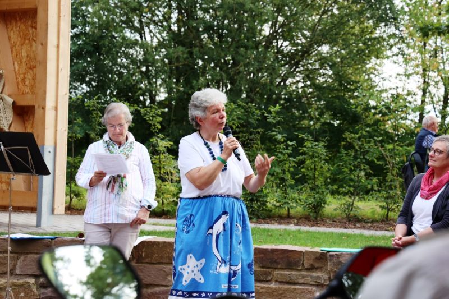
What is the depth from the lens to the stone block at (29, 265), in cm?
567.2
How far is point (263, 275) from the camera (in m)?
5.469
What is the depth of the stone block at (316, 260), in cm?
537.9
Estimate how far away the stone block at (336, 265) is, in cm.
528.1
